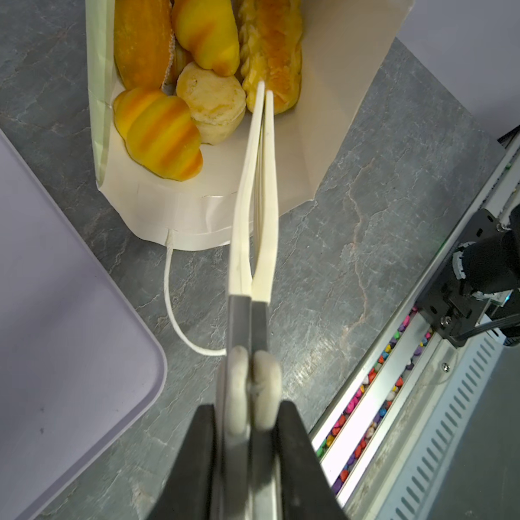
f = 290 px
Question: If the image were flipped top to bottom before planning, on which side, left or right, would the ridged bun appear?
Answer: left

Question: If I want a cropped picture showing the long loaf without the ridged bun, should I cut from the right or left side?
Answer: left

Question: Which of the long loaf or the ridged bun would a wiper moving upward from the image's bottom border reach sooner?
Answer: the ridged bun

